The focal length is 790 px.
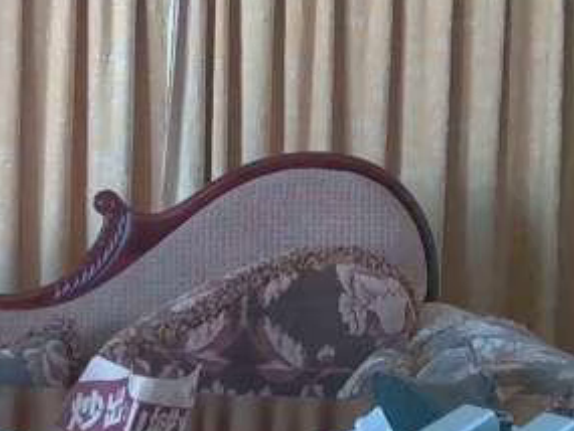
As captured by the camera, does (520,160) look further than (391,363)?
Yes

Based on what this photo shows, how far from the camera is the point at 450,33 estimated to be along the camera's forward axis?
8.498 feet

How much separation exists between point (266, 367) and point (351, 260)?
29.3 centimetres

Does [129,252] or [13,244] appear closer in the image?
[129,252]

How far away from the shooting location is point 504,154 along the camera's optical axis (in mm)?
2642

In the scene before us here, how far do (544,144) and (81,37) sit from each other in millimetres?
1494

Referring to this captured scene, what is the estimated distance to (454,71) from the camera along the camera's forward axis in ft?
8.528

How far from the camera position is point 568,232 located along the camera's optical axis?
266.7 cm

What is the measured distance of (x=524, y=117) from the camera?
2.658 metres

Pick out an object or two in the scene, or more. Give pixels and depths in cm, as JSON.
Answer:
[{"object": "wrapper", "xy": [129, 411], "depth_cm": 55.9}]

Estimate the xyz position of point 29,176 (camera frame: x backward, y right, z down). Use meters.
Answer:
(-2.396, -0.810, -0.124)

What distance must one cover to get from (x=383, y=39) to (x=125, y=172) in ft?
3.011

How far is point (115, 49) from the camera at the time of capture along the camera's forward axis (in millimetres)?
2397

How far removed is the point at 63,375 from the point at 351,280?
655mm

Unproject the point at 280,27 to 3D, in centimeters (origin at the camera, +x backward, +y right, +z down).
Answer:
(-252.6, -2.4, -59.8)

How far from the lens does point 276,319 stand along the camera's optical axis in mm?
1692

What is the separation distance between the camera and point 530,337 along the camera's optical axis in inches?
64.30
